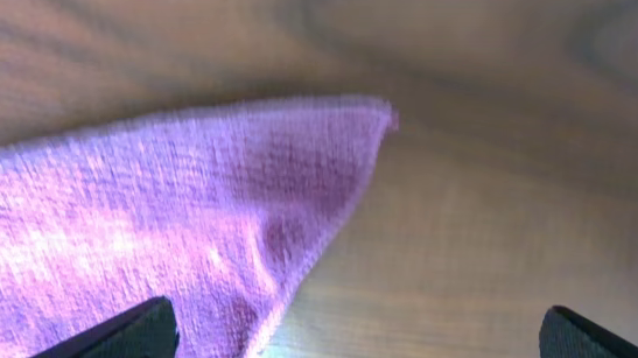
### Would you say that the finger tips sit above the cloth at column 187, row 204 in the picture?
no

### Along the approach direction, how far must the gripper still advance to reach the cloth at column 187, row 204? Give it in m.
0.073 metres

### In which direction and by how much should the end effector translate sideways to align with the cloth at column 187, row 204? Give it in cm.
left by 7.3 centimetres

